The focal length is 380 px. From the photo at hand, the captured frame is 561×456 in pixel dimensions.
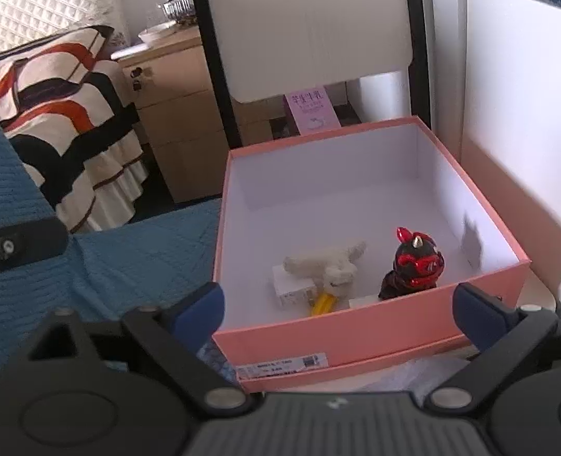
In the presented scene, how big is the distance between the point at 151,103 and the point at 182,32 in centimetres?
24.2

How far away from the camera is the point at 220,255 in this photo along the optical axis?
41.4 cm

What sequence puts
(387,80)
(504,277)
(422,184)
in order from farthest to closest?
(387,80)
(422,184)
(504,277)

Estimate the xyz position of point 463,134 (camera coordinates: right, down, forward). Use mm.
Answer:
(279, -142, 528)

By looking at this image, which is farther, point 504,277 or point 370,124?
point 370,124

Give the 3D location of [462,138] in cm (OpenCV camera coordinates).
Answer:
(27.9, -13.7, 53.2)

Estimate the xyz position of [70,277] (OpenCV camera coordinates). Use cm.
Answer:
(-39.1, 9.7, 63.2)

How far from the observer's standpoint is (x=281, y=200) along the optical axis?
0.65 metres

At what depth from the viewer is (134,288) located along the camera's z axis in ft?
1.89

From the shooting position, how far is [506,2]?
31.8cm

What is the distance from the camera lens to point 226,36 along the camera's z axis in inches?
19.77

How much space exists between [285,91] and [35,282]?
1.752ft

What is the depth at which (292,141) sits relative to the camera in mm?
583

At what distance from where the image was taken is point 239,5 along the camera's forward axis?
47.9 cm

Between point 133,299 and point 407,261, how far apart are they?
0.41 m

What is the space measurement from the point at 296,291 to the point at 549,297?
0.32 metres

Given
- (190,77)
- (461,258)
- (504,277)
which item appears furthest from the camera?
(190,77)

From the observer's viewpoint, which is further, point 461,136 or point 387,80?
point 387,80

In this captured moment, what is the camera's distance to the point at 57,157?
30.22 inches

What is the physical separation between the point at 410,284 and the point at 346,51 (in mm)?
360

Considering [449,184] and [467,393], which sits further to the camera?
[449,184]

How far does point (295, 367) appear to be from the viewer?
0.37 m

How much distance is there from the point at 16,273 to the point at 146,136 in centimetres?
82.7
